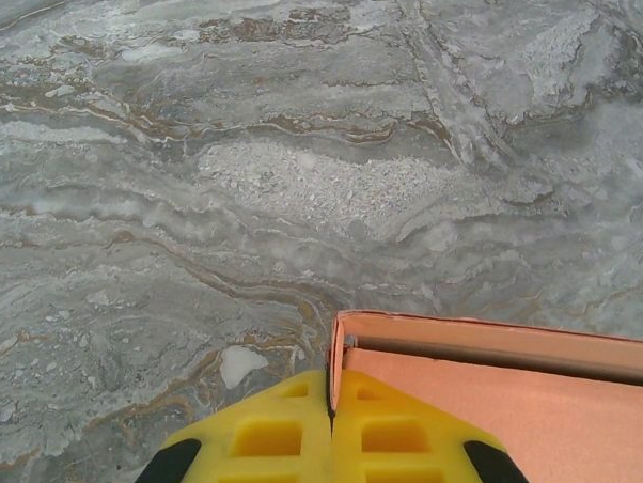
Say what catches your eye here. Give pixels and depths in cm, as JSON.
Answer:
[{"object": "paper box", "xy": [513, 417], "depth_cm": 9.6}]

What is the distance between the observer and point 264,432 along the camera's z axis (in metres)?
0.072

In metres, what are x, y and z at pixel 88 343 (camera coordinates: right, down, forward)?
(-0.107, 0.047, 0.192)

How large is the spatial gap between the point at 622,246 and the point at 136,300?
28.7cm

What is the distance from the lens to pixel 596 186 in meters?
0.282

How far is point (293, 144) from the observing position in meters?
0.263

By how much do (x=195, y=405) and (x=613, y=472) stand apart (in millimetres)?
155

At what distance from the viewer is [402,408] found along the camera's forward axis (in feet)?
0.236

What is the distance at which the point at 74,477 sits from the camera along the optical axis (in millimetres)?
168

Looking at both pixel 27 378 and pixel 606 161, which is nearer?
pixel 27 378

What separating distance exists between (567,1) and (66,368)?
49.1cm

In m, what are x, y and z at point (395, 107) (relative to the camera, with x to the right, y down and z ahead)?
(0.052, -0.093, 0.291)

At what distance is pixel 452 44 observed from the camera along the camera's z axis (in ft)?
1.096

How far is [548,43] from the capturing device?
353 millimetres

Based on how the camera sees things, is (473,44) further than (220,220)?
Yes

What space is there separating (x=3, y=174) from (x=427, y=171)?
244mm

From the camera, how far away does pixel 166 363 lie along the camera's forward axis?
7.59 inches

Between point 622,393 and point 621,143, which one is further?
point 621,143
